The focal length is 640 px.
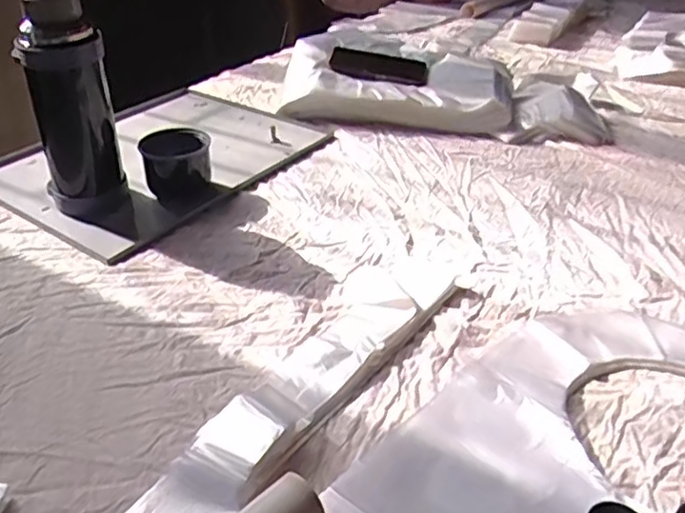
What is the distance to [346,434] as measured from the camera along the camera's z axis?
0.512m

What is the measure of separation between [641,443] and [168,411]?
0.374 metres

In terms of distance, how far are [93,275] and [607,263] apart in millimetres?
553

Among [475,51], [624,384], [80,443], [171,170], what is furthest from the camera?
[475,51]

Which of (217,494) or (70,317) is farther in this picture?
(70,317)

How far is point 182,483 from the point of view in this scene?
1.462 feet

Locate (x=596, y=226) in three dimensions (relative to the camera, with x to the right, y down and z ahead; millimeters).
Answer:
(297, -36, 775)

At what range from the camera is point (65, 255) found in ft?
2.301

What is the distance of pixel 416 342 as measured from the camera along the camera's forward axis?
1.986 feet

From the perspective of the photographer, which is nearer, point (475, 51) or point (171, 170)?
point (171, 170)

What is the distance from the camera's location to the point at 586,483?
47.2 centimetres

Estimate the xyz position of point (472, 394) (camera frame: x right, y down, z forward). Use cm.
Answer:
(10.5, 11.3, 53.6)

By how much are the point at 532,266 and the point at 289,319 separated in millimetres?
275

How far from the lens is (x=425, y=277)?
0.673 meters

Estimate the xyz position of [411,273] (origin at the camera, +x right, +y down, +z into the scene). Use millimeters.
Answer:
(71, 18, 679)

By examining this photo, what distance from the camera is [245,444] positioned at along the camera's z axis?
1.538ft

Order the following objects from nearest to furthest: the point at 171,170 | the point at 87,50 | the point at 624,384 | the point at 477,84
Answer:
the point at 624,384 → the point at 87,50 → the point at 171,170 → the point at 477,84

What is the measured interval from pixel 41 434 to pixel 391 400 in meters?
0.284

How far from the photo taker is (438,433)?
0.507m

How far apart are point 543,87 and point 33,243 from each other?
0.790m

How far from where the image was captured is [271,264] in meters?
0.698

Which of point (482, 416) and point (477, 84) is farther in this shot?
point (477, 84)

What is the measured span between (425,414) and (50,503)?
0.288 m
